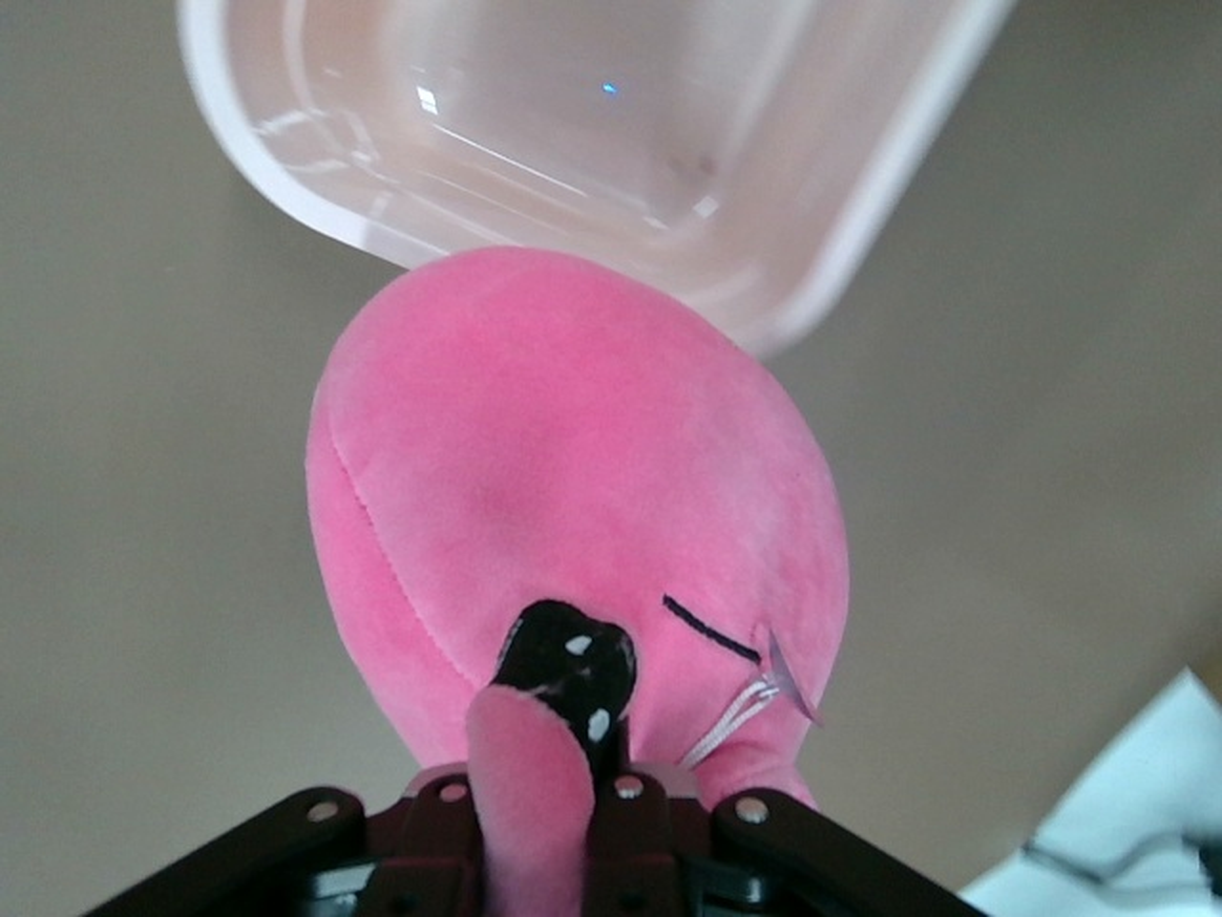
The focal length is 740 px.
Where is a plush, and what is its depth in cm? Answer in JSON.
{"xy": [575, 511], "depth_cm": 18.6}
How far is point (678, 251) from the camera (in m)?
0.39
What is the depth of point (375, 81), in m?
0.36
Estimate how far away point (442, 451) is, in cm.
19.2
